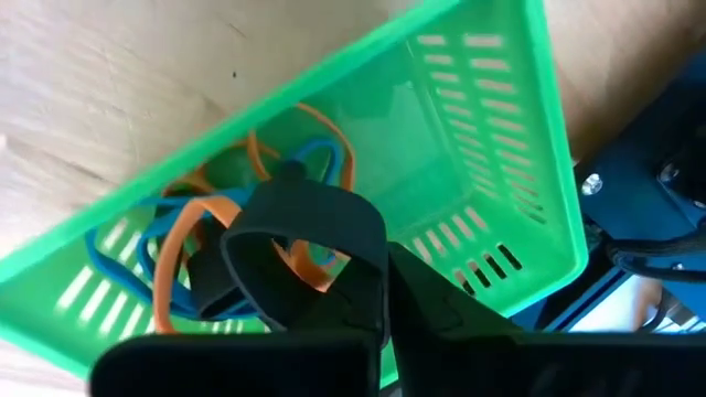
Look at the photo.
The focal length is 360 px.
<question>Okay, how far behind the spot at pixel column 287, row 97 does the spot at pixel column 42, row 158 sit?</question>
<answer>47 mm</answer>
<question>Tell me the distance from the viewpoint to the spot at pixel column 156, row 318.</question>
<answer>109 mm</answer>
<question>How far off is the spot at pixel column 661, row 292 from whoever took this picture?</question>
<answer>257 mm</answer>
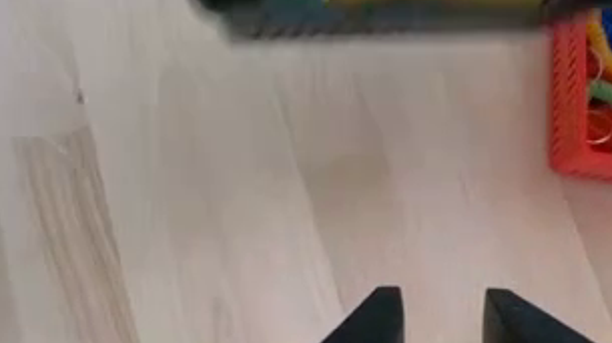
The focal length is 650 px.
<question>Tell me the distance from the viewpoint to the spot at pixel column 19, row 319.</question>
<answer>300 mm</answer>
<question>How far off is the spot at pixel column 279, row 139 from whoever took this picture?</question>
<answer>343 mm</answer>
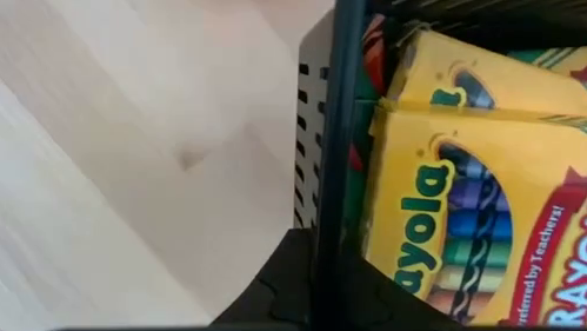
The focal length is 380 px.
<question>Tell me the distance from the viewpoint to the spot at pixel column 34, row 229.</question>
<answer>209 mm</answer>
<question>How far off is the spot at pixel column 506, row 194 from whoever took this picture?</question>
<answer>108 mm</answer>
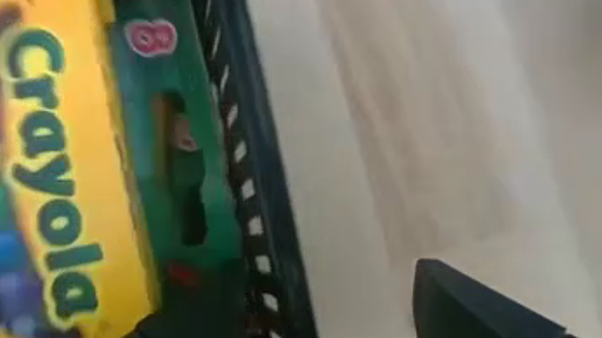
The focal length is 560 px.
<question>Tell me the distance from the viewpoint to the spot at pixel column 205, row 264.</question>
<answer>104 mm</answer>
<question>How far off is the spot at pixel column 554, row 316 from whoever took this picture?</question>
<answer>145 mm</answer>
